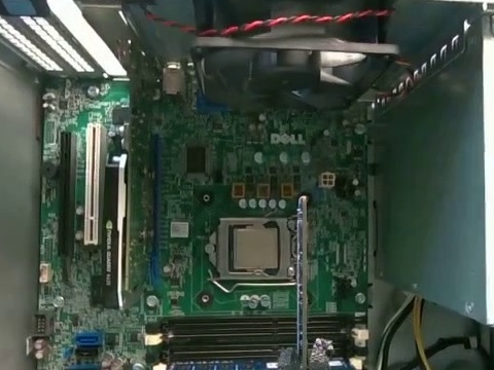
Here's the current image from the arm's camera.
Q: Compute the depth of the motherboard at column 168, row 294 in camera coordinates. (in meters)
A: 0.303
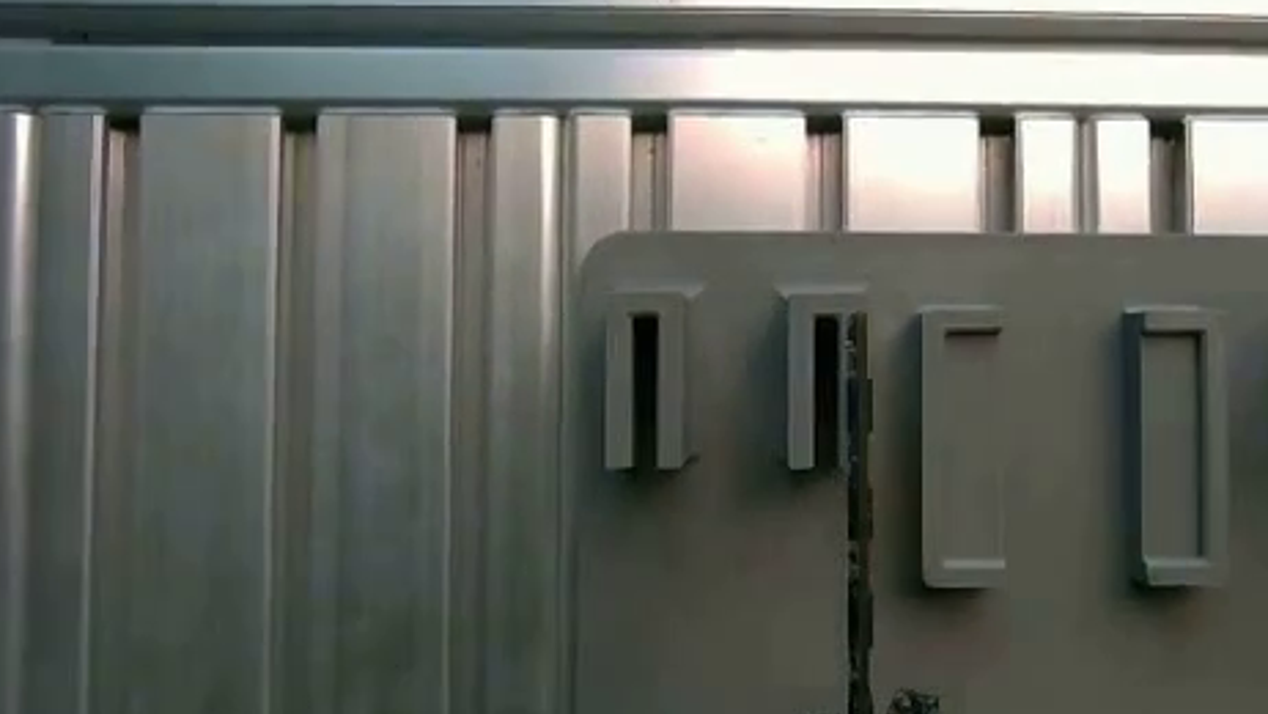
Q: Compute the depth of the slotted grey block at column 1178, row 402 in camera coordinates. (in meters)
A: 0.231
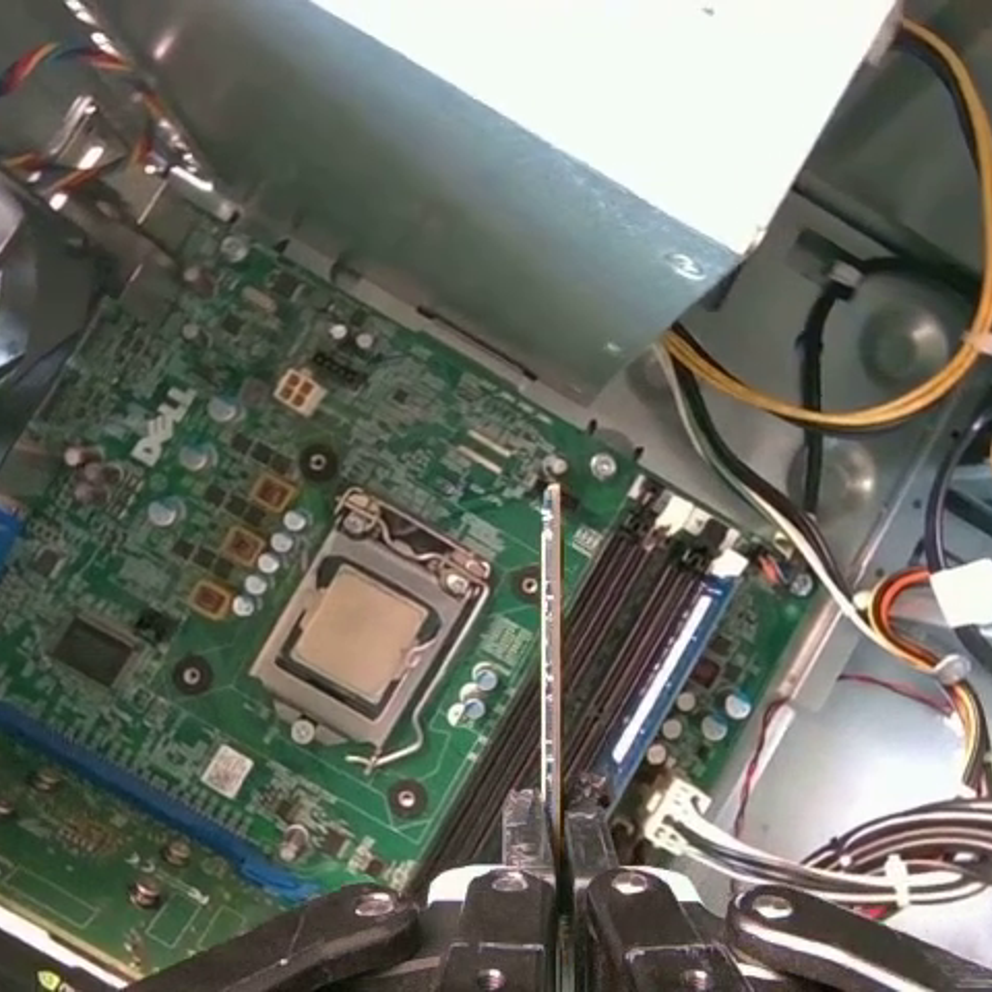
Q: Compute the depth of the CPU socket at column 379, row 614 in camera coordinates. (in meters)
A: 0.246
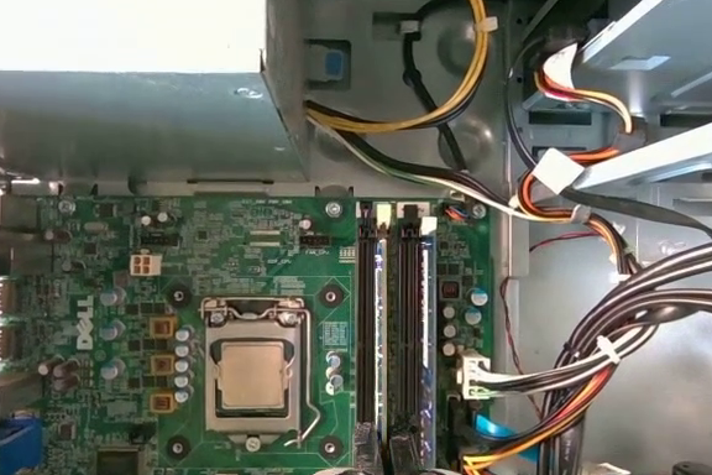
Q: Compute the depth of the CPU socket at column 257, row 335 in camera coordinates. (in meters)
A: 0.240
